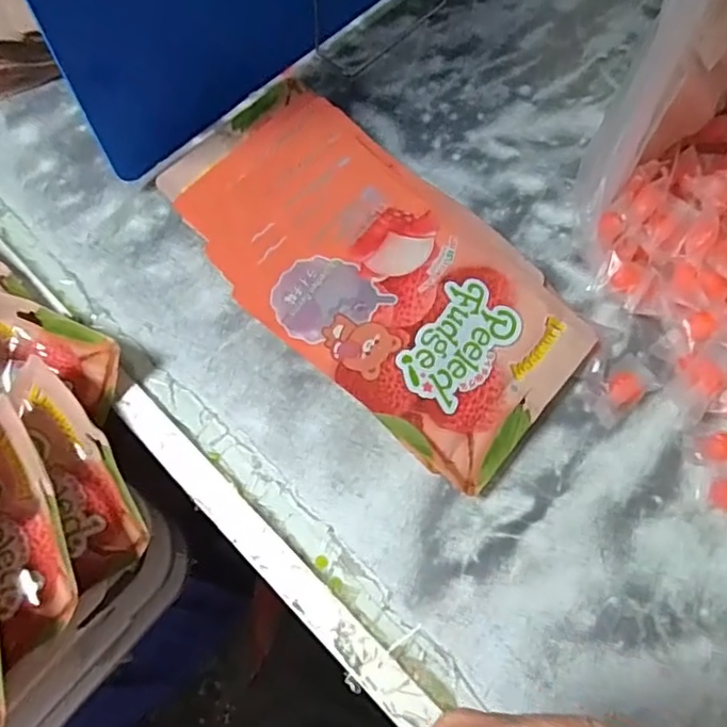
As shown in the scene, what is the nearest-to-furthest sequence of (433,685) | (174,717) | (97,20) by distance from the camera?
(433,685) < (97,20) < (174,717)

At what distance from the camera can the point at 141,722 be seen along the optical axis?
93.0 cm

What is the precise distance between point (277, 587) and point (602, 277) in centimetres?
31.7

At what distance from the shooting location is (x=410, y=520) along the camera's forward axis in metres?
0.418

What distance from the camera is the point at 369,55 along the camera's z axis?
60.2cm

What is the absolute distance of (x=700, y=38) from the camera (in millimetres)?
340

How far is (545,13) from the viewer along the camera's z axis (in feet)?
2.046

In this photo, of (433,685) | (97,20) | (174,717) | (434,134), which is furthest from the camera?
(174,717)

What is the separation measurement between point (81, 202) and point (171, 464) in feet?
0.860

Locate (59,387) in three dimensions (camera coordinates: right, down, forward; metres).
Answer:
(-0.213, 0.017, 0.433)

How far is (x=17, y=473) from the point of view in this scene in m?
0.414

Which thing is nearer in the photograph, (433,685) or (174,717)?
(433,685)

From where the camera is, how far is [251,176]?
498 mm

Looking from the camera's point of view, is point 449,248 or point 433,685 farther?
point 449,248

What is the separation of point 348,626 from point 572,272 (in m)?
0.314

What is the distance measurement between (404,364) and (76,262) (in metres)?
0.296

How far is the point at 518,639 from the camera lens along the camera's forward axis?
38.8 cm

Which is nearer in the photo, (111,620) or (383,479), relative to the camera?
(383,479)

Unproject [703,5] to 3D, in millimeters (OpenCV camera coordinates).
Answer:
(182, -191, 331)

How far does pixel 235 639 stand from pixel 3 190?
0.747 m

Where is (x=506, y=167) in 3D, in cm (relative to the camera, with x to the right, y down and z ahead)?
(12.6, -17.2, 54.5)

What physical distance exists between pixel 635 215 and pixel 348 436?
0.266 meters

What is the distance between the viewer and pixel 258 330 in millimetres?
482
